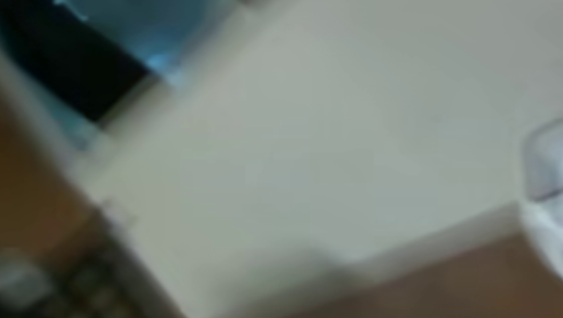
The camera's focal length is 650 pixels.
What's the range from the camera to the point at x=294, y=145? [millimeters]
823 mm

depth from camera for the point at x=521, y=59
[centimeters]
61.3 cm

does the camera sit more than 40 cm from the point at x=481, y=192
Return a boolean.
true

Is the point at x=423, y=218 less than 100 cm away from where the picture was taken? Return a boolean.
true

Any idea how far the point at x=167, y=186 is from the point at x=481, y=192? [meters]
0.487 m

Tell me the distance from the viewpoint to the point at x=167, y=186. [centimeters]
100.6 cm

